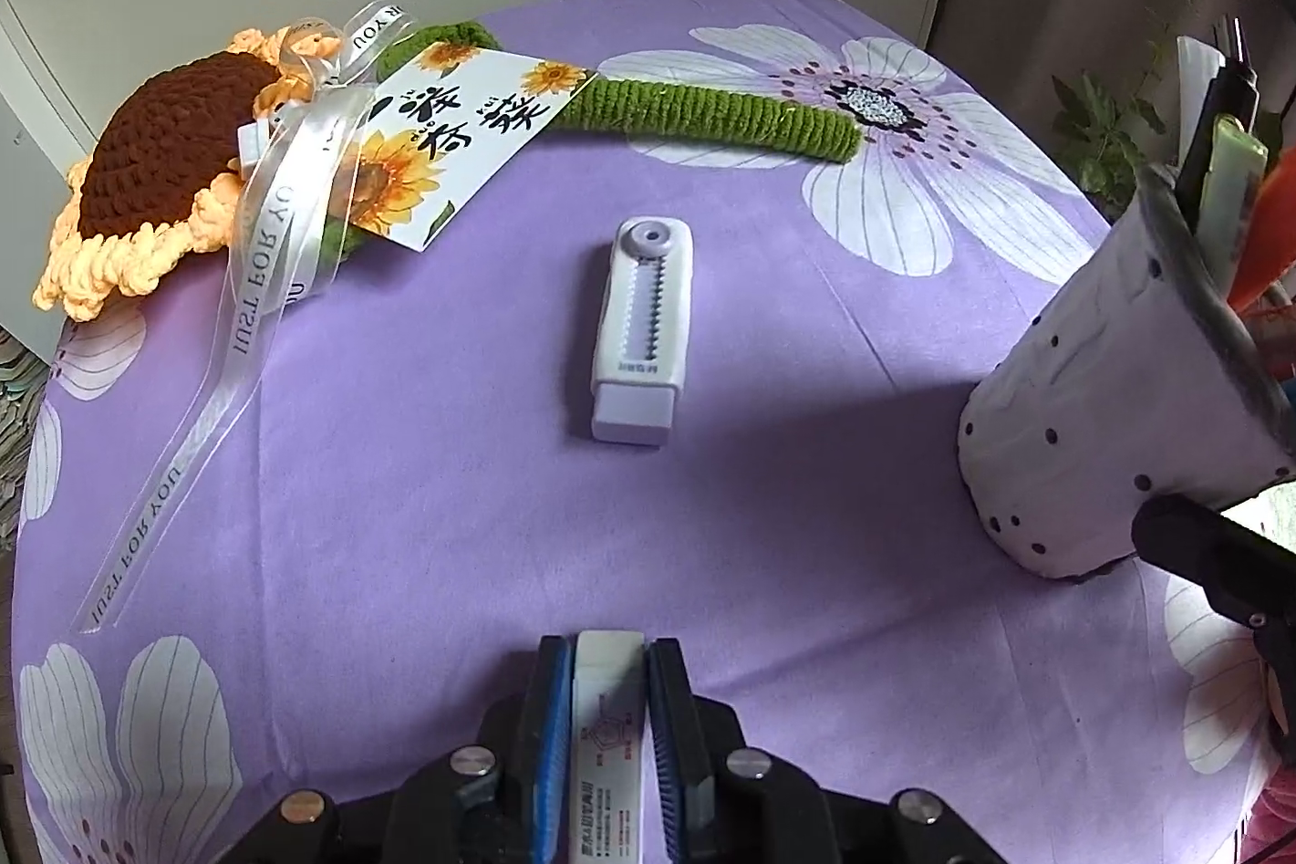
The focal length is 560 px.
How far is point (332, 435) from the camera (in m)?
0.157
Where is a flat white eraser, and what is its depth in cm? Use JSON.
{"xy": [606, 767], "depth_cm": 11.2}
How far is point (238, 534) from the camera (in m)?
0.149
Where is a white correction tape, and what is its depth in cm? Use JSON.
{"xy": [643, 341], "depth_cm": 14.5}
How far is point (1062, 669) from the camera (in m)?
0.119
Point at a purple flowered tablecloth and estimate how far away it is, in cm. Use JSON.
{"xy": [447, 503], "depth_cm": 14.7}
